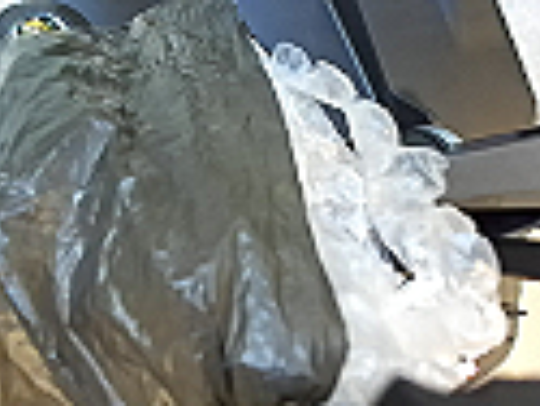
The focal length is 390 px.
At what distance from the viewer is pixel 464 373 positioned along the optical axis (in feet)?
0.486

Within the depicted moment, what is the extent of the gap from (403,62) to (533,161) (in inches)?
12.94

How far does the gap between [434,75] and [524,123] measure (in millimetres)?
173

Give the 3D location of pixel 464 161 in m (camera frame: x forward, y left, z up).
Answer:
(0.207, -0.103, 0.022)

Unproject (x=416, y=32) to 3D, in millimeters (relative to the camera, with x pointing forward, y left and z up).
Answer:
(484, -182, 212)

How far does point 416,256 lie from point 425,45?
41.4cm

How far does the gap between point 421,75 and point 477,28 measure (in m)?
0.124

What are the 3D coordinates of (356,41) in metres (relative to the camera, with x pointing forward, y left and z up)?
(0.485, -0.107, 0.201)

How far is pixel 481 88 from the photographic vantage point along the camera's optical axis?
513 mm

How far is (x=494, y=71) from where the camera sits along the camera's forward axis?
52.4cm

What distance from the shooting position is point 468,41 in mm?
511

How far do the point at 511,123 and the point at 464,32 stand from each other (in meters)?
0.140

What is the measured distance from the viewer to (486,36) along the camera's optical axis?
0.524m

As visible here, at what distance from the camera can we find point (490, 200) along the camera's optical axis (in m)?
0.209

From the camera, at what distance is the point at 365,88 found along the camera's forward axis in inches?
19.03

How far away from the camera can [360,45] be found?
0.483 metres

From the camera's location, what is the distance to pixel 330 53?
48.2cm
